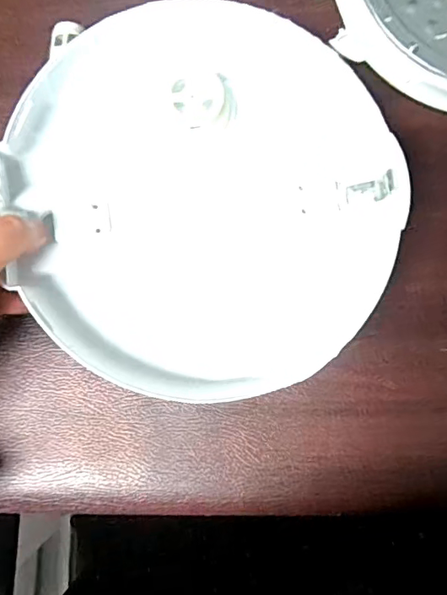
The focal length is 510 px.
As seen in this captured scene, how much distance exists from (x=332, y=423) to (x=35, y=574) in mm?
302

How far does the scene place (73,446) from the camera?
12.03 inches

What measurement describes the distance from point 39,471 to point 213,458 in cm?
10.8

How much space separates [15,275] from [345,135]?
19.4 centimetres

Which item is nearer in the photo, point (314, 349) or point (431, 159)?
point (314, 349)

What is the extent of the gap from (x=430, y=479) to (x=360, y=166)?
193mm

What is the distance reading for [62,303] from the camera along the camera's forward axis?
27.2 centimetres

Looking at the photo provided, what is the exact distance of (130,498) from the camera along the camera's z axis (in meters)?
0.303

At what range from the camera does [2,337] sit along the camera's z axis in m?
0.311

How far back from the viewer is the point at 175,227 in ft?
0.936

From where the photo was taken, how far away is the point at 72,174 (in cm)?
27.3

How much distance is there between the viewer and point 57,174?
10.75 inches

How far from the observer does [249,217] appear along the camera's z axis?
29.2 cm

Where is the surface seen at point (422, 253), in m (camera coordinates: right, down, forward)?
(0.124, -0.027, 0.322)

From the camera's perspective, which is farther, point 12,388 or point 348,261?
point 12,388

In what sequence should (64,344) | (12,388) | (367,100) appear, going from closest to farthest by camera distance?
1. (64,344)
2. (367,100)
3. (12,388)

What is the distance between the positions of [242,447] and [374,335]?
10.6 cm

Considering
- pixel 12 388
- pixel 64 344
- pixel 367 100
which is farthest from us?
pixel 12 388

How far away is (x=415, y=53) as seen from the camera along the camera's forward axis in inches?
12.58

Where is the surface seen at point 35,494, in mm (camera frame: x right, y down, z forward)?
(-115, 121, 299)

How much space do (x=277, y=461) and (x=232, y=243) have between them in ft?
0.438

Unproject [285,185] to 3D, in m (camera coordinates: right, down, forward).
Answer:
(0.035, -0.063, 0.292)
